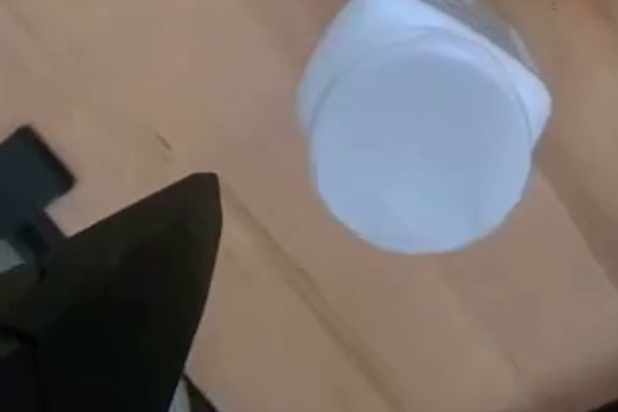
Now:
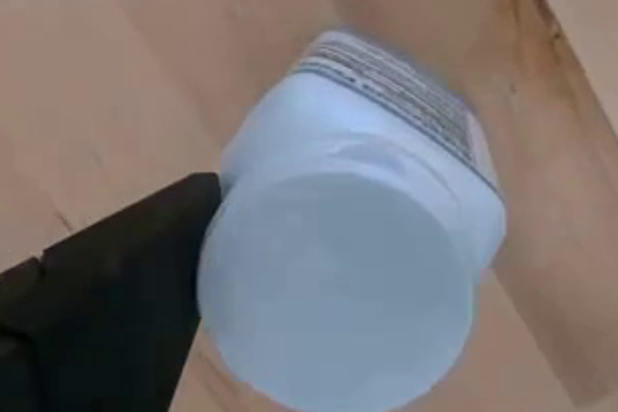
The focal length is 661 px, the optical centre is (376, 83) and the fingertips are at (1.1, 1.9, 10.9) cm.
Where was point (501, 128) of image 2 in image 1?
[543, 42]
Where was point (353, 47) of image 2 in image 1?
out of view
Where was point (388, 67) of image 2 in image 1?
out of view
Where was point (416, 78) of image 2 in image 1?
out of view
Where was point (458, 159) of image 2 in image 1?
[508, 53]
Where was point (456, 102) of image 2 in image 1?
[503, 19]
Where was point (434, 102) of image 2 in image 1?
[482, 16]
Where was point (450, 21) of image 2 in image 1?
out of view
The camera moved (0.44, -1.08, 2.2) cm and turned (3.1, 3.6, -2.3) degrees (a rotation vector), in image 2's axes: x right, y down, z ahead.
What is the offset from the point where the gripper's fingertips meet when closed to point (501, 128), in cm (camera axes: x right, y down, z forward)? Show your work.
Match in image 1: (543, 42)
Lens distortion: small
Corrected for the turn = (543, 42) rotated by (-3.1, -3.6, 2.3) degrees = (500, 84)
Parallax in y = 84 - 128 = -44 px
Pixels from centre = 84 - 83 = 1 px
Depth = (focal length * move down - pixels from centre * move ahead) / parallax = (661 * (-1.08) - 1 * 2.2) / (-44) = (-713.88 - 2.2) / (-44) = -716.08 / (-44) = 16.3 cm
Right of the camera = (x - centre x) * depth / focal length = (501 - 376) * 16.3 / 661 = 3.1 cm
Down from the camera = (y - centre y) * depth / focal length = (128 - 83) * 16.3 / 661 = 1.1 cm
From the fingertips = (right, down, depth) - fingertips = (3.1, 1.1, 16.3) - (1.1, 1.9, 10.9) = (2.0, -0.8, 5.4) cm
Between the fingers? no
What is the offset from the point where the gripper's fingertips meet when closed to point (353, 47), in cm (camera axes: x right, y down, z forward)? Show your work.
Match in image 1: out of view, so can't triangulate
Depth by eye: about 14.7 cm
Right of the camera = (x - centre x) * depth / focal length = (353 - 376) * 14.7 / 661 = -0.5 cm
Down from the camera = (y - centre y) * depth / focal length = (47 - 83) * 14.7 / 661 = -0.8 cm
From the fingertips = (right, down, depth) - fingertips = (-0.5, -0.8, 14.7) - (1.1, 1.9, 10.9) = (-1.6, -2.7, 3.8) cm
Between the fingers? no
